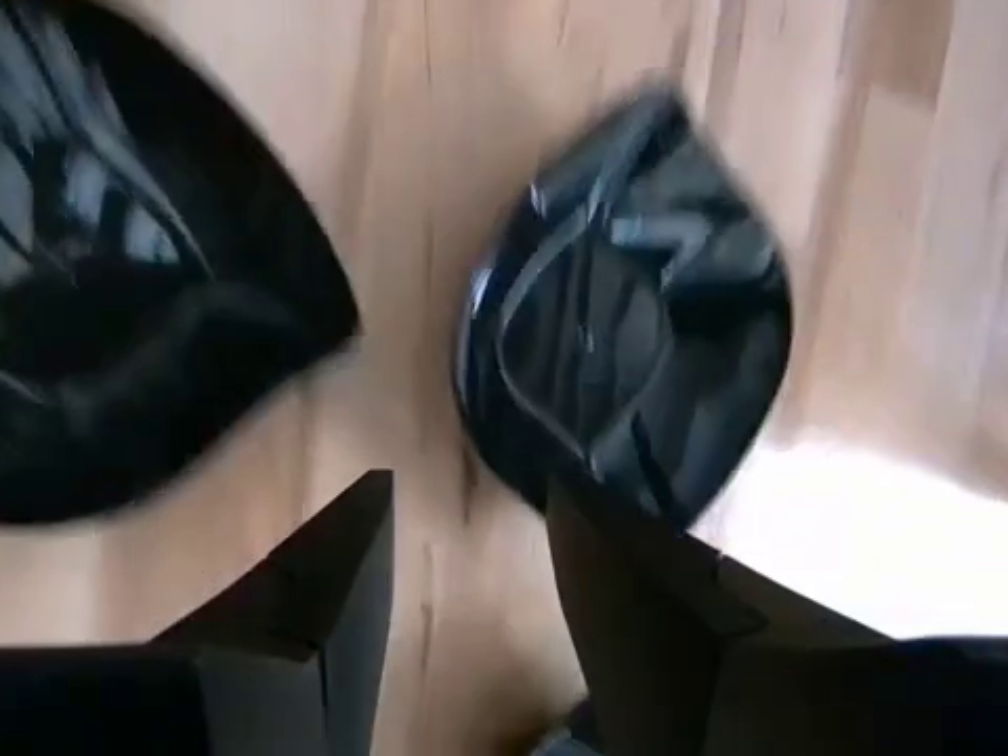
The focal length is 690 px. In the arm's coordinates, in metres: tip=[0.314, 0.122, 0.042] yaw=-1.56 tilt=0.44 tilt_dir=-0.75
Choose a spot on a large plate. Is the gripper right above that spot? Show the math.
Large plate: at (5, 316)
Spot straight below the gripper: (387, 445)
Gap right in the picture: about -0.075 m
Gap up in the picture: about 0.029 m
Picture right, in the arm's axes = (cos(yaw), sin(yaw)) = (cos(-1.56), sin(-1.56)) = (0.011, -1.000)
Picture up, in the arm's axes = (-sin(yaw), cos(yaw)) = (1.000, 0.011)
Move = gap right * picture right + gap up * picture up = -0.075 * (0.011, -1.000) + 0.029 * (1.000, 0.011) = (0.028, 0.075) m
Target = tip + move = (0.314, 0.122) + (0.028, 0.075) = (0.342, 0.197) m
Distance to move = sqrt(0.028^2 + 0.075^2) = 0.080 m
Lined up (within 0.02 m)? 0.080 >= 0.02, so no
